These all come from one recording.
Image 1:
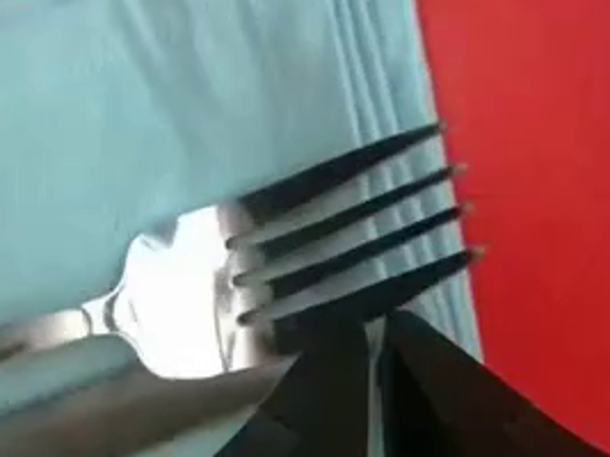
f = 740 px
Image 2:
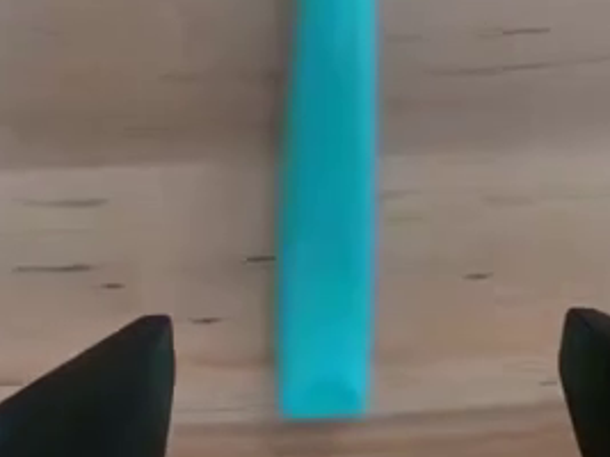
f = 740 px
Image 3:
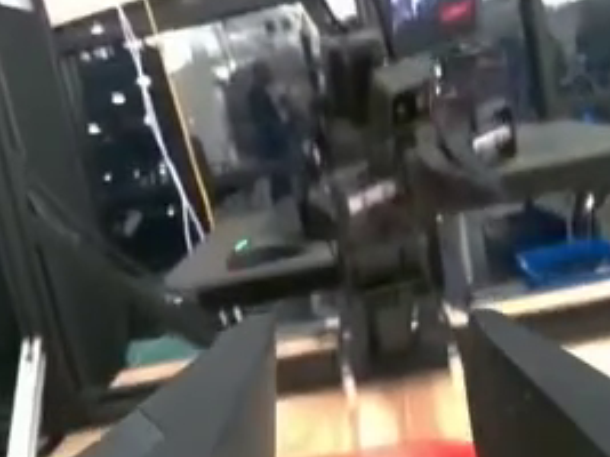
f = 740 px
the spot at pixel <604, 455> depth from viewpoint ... 2.5 inches
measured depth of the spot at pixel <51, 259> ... 29.9 inches
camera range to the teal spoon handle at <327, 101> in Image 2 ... 5.2 inches
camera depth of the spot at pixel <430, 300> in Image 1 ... 4.7 inches
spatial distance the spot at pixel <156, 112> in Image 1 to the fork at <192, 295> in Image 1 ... 1.3 inches
